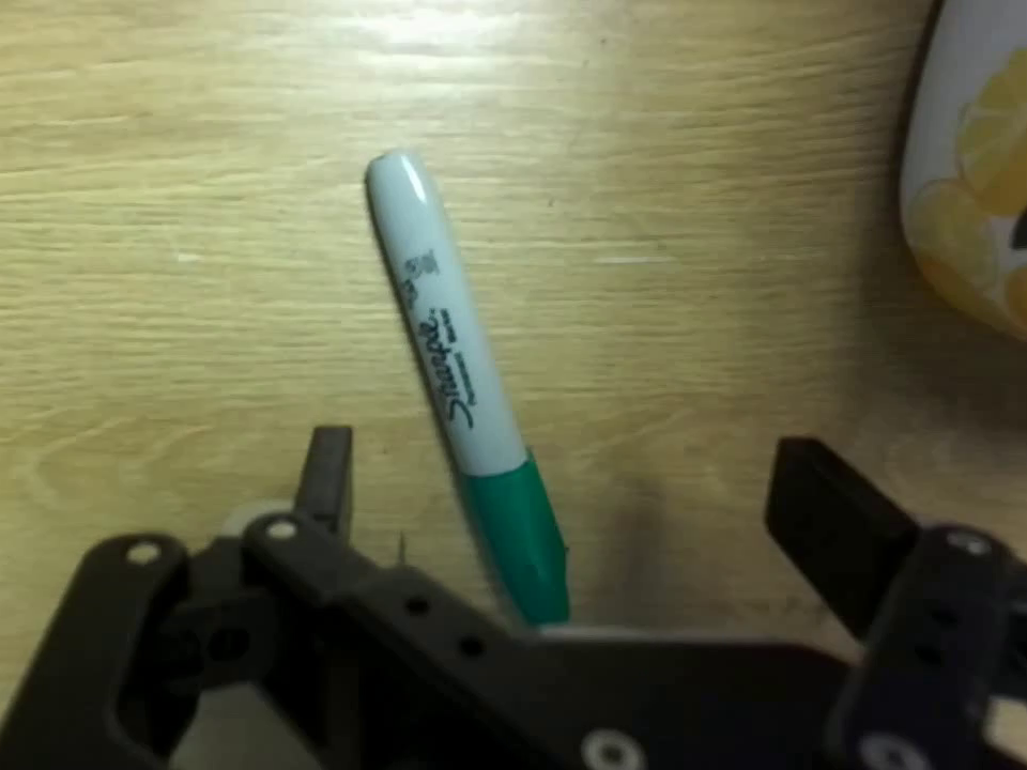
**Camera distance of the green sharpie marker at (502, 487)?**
That's 21cm.

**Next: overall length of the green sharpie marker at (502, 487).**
Roughly 14cm at its longest.

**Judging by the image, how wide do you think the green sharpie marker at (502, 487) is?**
That'd be about 2cm.

